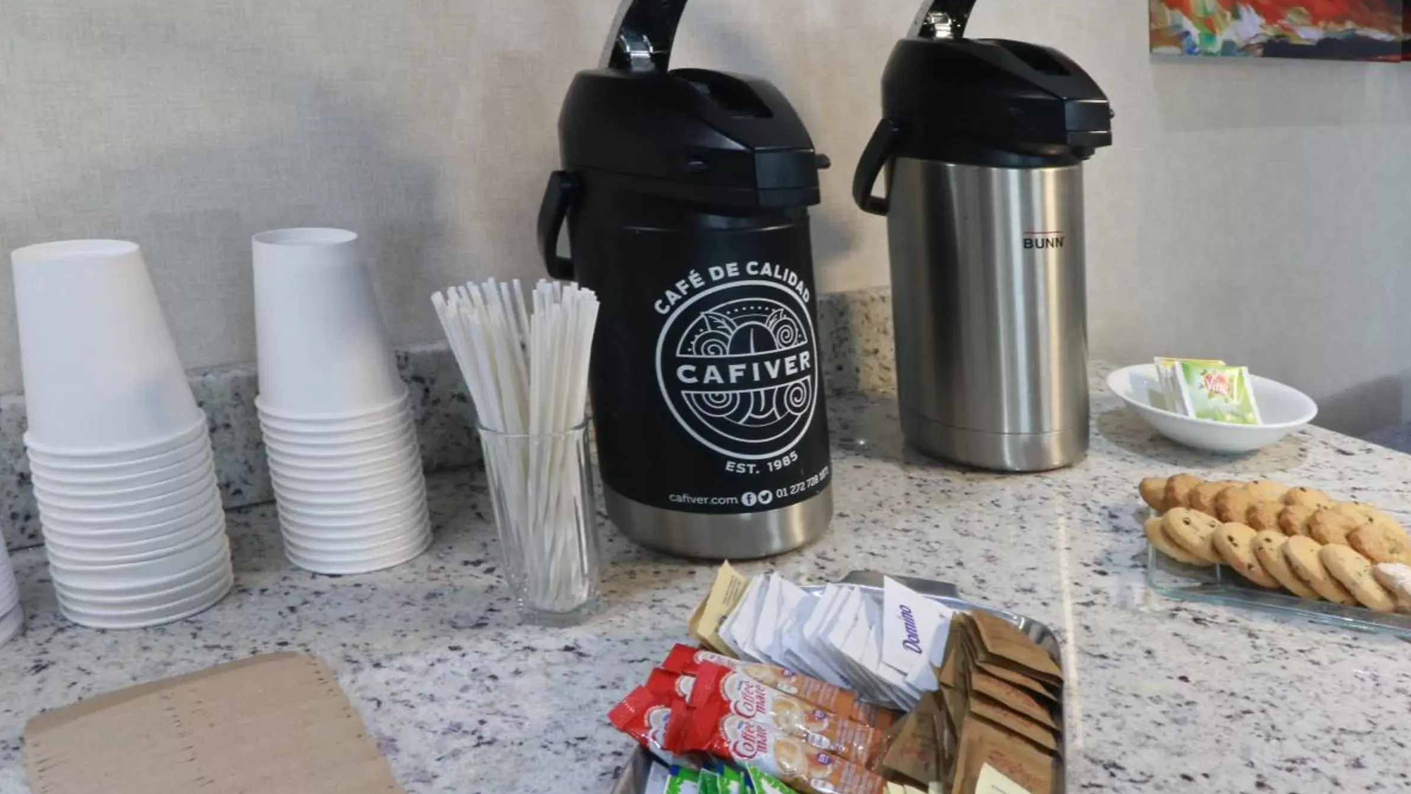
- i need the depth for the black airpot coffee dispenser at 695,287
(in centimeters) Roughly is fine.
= 110
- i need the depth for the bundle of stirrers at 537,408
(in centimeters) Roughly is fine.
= 104
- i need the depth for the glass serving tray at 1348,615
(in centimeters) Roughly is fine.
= 106
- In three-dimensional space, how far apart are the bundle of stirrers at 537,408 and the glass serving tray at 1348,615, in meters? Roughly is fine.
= 0.54
